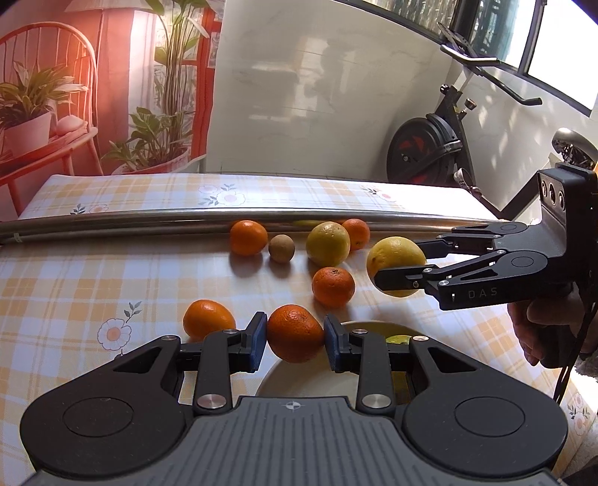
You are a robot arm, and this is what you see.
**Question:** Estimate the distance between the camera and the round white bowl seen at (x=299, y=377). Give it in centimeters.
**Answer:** 19 cm

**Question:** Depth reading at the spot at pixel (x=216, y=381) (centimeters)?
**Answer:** 7 cm

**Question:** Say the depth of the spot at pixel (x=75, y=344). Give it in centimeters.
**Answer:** 17 cm

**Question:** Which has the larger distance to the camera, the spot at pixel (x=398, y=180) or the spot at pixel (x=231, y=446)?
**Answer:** the spot at pixel (x=398, y=180)

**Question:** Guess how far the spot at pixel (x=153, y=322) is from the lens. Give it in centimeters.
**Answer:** 21 cm

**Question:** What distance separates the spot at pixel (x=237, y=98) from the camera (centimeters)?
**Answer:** 113 cm

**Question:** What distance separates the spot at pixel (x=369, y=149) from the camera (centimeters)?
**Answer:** 151 cm

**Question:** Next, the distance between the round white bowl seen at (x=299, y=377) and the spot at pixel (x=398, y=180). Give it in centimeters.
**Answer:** 136 cm

